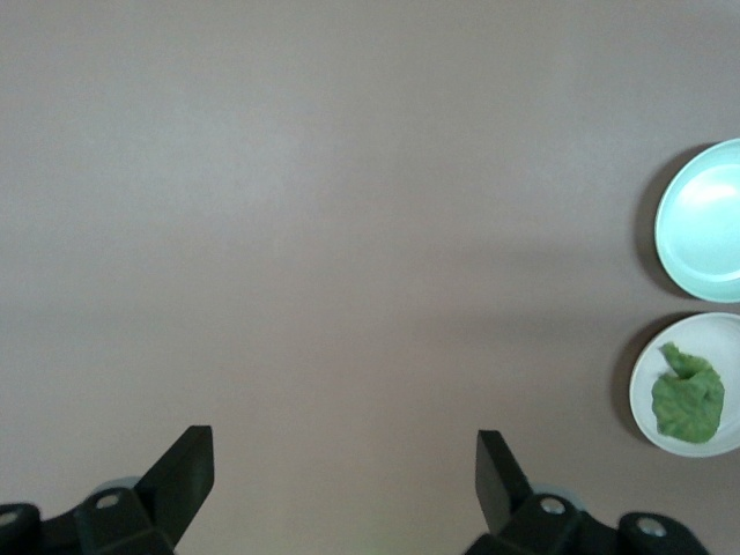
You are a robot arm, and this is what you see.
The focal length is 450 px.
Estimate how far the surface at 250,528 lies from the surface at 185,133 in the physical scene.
55.1 cm
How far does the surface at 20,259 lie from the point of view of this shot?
57.6 cm
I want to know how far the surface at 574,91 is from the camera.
53.8 cm
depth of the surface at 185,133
54.8 cm
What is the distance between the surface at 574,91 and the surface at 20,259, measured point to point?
73.0 cm
